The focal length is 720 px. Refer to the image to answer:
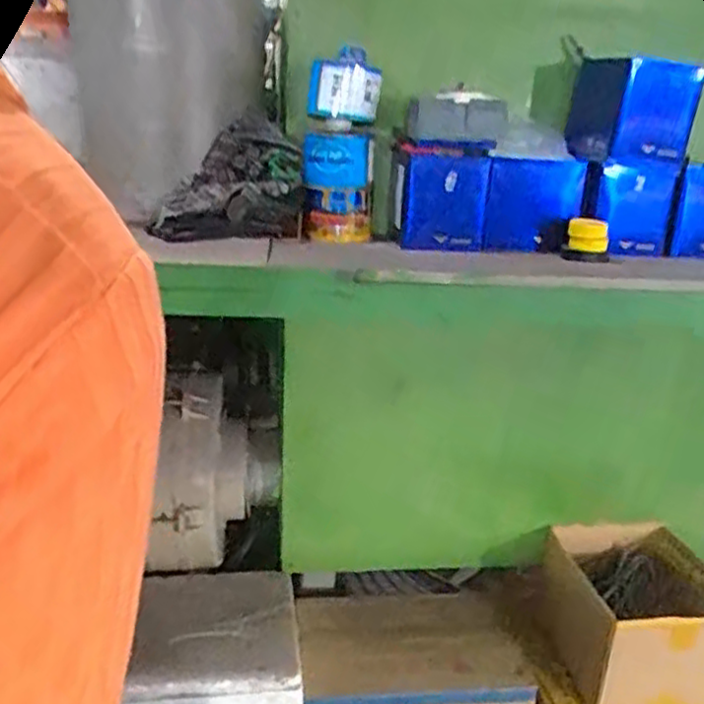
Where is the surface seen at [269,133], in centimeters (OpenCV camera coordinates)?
(-12.4, -32.9, 108.5)

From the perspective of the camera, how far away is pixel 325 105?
1.04 m

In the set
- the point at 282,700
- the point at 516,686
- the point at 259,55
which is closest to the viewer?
the point at 259,55

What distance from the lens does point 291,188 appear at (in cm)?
108.5

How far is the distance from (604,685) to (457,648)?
267mm

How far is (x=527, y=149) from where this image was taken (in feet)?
3.58

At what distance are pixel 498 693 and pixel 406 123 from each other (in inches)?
39.25

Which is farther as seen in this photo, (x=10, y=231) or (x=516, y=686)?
(x=516, y=686)

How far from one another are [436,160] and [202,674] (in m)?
0.86

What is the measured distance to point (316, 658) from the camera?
130.4cm

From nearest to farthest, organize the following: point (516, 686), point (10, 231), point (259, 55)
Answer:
point (10, 231) < point (259, 55) < point (516, 686)

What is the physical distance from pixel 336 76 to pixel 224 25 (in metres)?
0.19

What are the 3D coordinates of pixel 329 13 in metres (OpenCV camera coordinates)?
(-0.031, -0.475, 1.010)

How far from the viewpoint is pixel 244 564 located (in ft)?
4.83

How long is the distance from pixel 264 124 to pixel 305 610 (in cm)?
92.3

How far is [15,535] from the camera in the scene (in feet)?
0.47

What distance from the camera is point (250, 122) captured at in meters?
1.09

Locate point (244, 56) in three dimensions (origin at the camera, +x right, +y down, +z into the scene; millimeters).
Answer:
(-159, -436, 1063)

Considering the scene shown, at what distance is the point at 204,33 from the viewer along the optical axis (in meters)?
1.07

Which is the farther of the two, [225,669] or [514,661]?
[514,661]

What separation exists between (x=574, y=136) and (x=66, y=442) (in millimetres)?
1106

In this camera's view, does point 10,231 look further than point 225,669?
No

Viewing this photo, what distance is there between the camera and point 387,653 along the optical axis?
1367 mm
